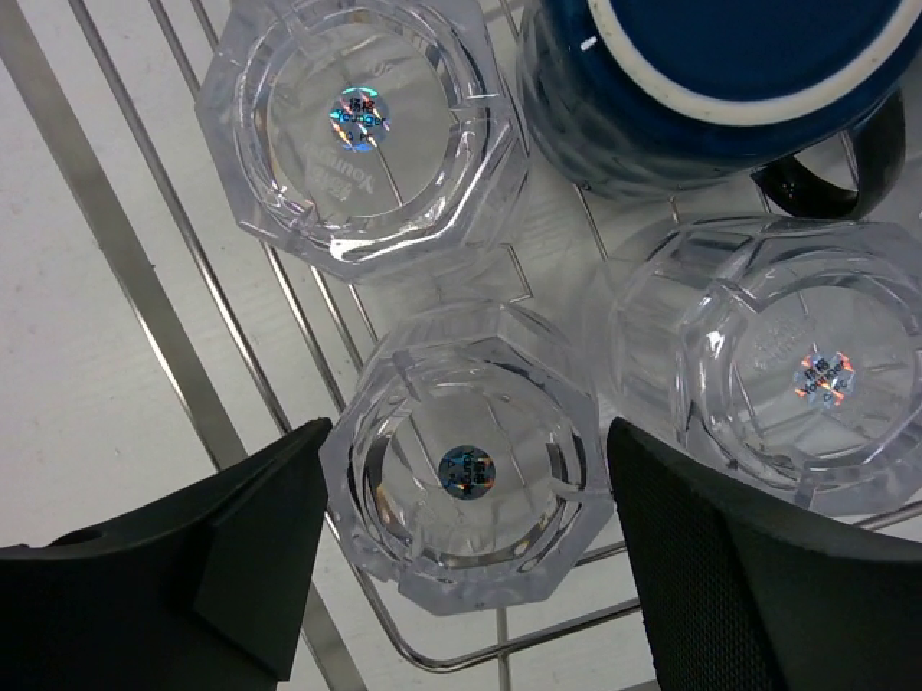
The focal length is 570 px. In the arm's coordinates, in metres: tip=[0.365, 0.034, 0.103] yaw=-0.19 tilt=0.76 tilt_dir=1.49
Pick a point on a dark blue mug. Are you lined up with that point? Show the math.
Dark blue mug: at (664, 97)
Spot straight below the gripper: (467, 422)
Offset right in the image ~ 0.043 m
Offset up in the image ~ 0.073 m
Image right, in the arm's axes = (cos(yaw), sin(yaw)) = (cos(-0.19), sin(-0.19)) = (0.982, -0.189)
Image up, in the arm's axes = (-sin(yaw), cos(yaw)) = (0.189, 0.982)
Move = offset right * image right + offset up * image up = 0.043 * (0.982, -0.189) + 0.073 * (0.189, 0.982) = (0.056, 0.064) m
Goal = tip + move = (0.365, 0.034) + (0.056, 0.064) = (0.421, 0.098) m
Distance to move = sqrt(0.056**2 + 0.064**2) = 0.085 m
Lined up (within 0.02 m)? 0.085 >= 0.02, so no
